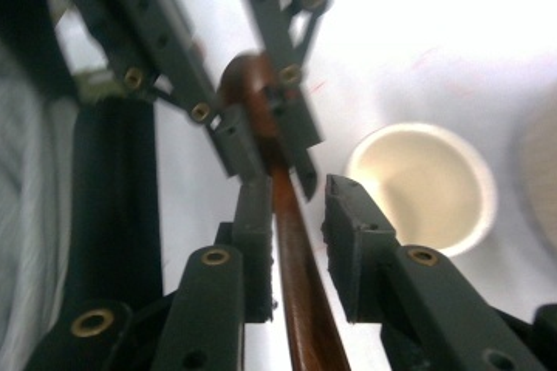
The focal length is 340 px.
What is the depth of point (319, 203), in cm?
21.5
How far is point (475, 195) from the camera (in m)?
0.148
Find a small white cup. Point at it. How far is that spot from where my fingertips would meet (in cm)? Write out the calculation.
Where the fingertips would meet: pixel (295, 204), depth: about 11.2 cm
Small white cup: pixel (420, 170), depth: about 17.8 cm
Ahead = object depth - fingertip depth = 17.8 - 11.2 = 6.6 cm
Right of the fingertips: about 7.1 cm
Down from the fingertips: about -1.4 cm
Total distance = sqrt(ahead^2 + right^2 + down^2) = sqrt(6.6^2 + 7.1^2 + (-1.4)^2) = 9.8 cm
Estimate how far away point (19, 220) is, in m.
0.250
